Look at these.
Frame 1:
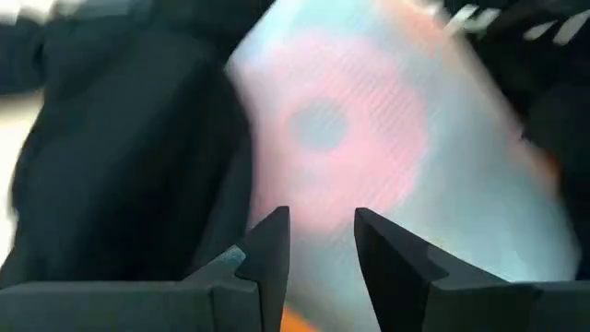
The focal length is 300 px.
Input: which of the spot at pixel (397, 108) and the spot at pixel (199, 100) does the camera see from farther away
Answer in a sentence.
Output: The more distant is the spot at pixel (397, 108).
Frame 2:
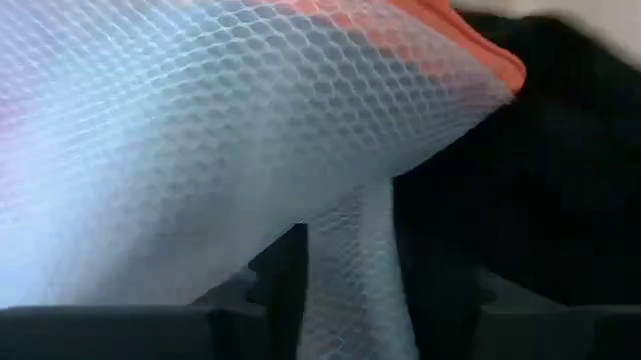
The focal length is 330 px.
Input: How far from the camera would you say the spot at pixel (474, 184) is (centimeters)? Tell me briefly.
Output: 13.5 cm or so.
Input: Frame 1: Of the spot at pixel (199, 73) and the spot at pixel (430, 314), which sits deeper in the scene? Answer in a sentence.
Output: That's the spot at pixel (199, 73).
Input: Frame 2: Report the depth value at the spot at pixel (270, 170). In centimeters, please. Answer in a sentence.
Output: I'd estimate 9.4 cm.
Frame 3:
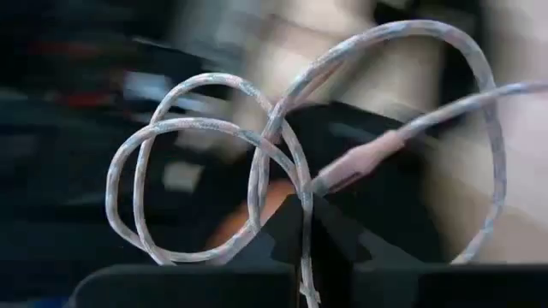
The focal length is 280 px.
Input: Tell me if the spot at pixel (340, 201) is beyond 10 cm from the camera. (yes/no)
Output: yes
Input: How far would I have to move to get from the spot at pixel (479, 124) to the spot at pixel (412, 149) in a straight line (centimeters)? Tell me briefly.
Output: approx 6.3 cm
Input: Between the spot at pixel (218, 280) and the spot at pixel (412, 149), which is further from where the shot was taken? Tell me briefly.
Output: The spot at pixel (412, 149), by depth.
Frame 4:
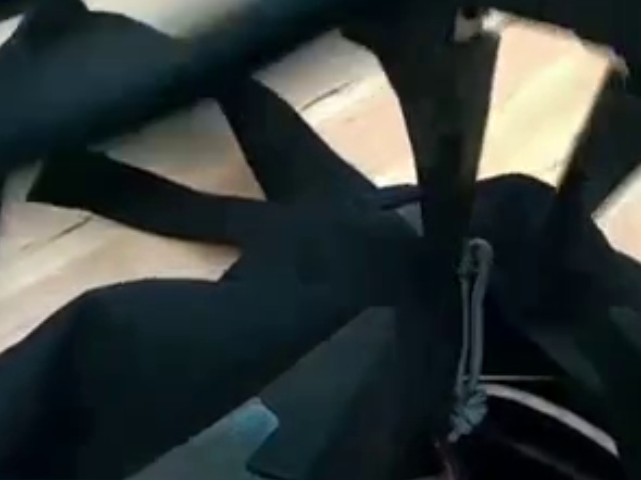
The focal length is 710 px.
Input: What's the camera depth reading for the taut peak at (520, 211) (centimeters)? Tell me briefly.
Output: 21.6 cm.
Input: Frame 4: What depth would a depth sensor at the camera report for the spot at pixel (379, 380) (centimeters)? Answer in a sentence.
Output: It's about 8.5 cm away.
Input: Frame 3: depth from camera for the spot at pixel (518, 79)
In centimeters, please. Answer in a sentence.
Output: I'd say 23.6 cm.
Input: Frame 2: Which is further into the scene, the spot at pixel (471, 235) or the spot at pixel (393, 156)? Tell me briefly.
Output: Farther: the spot at pixel (471, 235)
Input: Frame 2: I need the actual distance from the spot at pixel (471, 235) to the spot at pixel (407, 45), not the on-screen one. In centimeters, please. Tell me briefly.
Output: 8.1 cm
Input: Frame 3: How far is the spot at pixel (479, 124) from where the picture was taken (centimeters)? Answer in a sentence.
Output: It's roughly 25.3 cm from the lens.
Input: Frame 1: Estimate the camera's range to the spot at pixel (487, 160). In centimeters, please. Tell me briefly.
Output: Somewhere near 18.7 cm.
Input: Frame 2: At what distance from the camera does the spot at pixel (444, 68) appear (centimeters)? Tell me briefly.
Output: About 9.7 cm.
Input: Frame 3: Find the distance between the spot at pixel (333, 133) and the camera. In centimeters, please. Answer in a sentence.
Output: Its depth is about 29.6 cm.
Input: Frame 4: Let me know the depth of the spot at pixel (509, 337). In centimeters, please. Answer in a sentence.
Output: The spot at pixel (509, 337) sits about 20.1 cm away.
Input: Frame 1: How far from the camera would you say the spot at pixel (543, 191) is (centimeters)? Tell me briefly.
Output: 18.8 cm.
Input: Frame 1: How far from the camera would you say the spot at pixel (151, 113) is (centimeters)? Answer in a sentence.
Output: It's roughly 13.0 cm from the lens.
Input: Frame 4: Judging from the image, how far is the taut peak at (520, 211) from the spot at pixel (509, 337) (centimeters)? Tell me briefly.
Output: roughly 4.1 cm
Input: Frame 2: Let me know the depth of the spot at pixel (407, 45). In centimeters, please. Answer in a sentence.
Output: It's about 9.1 cm away.
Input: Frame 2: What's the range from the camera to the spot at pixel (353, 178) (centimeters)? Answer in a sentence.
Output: The camera is 10.6 cm from the spot at pixel (353, 178).
